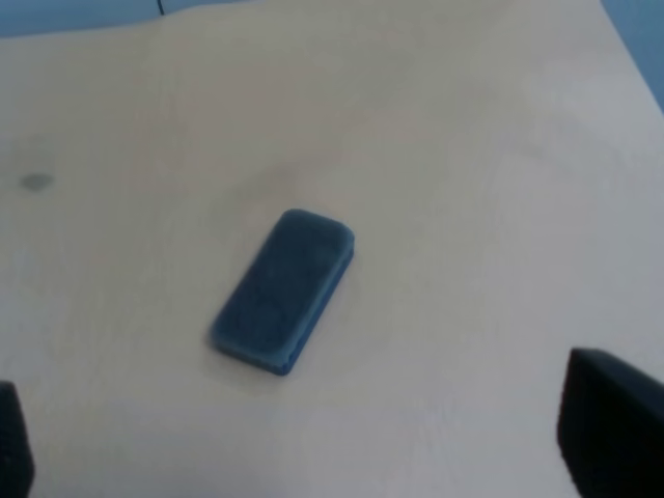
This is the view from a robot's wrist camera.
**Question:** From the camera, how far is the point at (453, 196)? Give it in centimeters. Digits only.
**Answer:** 47.7

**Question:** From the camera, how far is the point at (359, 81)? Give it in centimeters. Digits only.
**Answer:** 55.4

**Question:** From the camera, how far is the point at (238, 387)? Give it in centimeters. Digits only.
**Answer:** 39.6

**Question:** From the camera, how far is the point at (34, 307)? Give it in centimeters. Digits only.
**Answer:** 43.3

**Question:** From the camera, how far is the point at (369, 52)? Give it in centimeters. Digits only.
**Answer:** 57.4

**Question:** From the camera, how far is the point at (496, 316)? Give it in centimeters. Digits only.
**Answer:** 41.8

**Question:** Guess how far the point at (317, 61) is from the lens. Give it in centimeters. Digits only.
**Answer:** 57.0

